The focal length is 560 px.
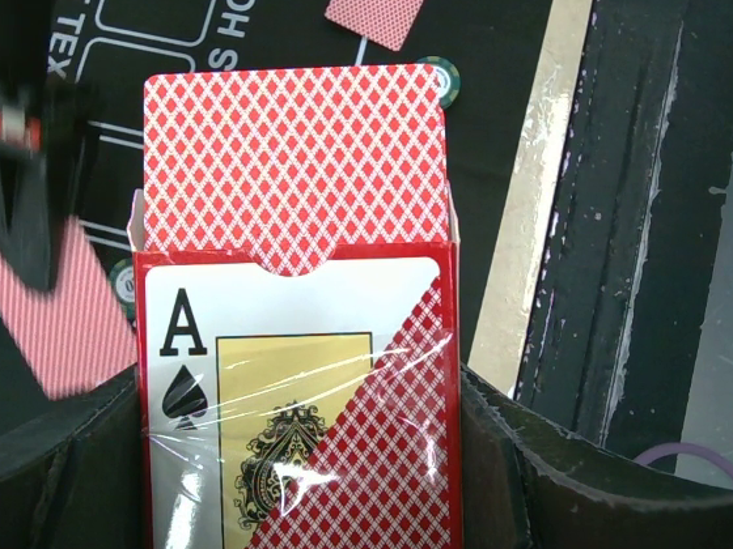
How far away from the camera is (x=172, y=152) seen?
0.371 feet

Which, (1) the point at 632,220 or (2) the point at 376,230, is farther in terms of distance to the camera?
(1) the point at 632,220

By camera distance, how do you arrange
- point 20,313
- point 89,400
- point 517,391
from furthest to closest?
1. point 517,391
2. point 20,313
3. point 89,400

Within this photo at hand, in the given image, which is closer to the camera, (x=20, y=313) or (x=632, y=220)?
(x=20, y=313)

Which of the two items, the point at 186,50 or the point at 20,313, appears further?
the point at 186,50

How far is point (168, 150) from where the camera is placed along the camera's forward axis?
4.46 inches

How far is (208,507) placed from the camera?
0.106m

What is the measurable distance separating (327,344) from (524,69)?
37.7cm

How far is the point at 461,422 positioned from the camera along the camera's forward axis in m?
0.111

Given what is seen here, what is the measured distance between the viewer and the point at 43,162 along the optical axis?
0.235m

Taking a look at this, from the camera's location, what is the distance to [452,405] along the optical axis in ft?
0.360

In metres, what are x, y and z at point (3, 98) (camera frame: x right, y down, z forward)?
(-0.143, -0.069, 0.211)

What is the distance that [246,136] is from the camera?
0.374ft

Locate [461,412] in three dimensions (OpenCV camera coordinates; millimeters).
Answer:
(18, 27, 111)

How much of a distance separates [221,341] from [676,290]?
1.232ft

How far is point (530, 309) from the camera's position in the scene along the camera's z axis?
0.404m

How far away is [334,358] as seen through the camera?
0.356ft

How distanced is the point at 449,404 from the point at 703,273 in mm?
360

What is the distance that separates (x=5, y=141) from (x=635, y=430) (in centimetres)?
40.1

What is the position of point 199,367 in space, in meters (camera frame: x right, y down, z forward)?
(-0.033, 0.018, 0.108)

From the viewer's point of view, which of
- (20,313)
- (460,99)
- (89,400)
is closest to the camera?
(89,400)

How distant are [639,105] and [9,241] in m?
0.412

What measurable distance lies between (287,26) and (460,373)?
392mm
